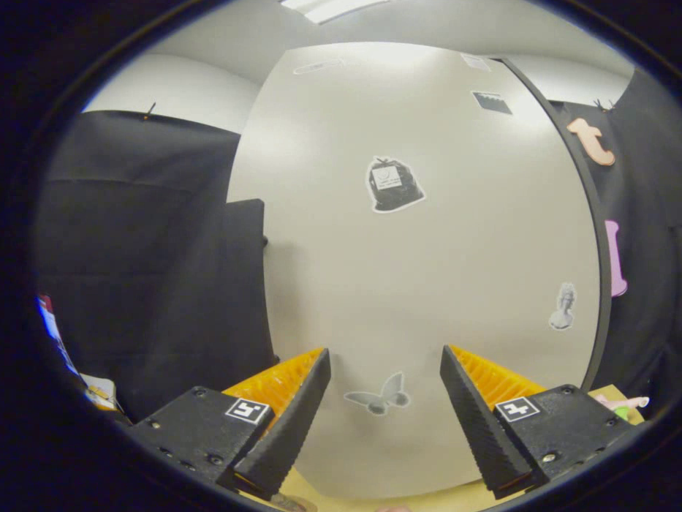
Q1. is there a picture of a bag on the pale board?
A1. yes, there's a dark bag picture on the board.

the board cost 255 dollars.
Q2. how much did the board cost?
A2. it cost 255 dollars.

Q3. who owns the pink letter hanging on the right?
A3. can't tell from the photo

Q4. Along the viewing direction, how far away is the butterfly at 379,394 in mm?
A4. Approximately 139 mm

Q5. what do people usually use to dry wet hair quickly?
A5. a hair dryer

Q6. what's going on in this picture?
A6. a gripper with black and orange fingers is facing a pale board with grey cutout pictures on it, with black cloth on both sides.

